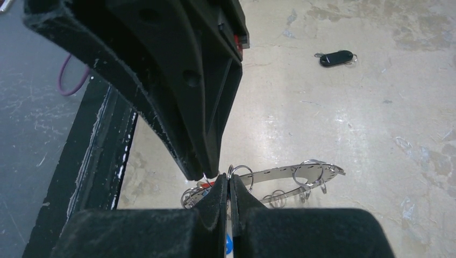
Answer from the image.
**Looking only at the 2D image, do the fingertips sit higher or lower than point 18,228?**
higher

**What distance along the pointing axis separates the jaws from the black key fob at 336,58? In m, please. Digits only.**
0.239

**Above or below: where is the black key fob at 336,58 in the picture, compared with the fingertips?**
above

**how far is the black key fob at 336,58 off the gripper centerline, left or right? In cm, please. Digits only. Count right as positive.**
+16.0

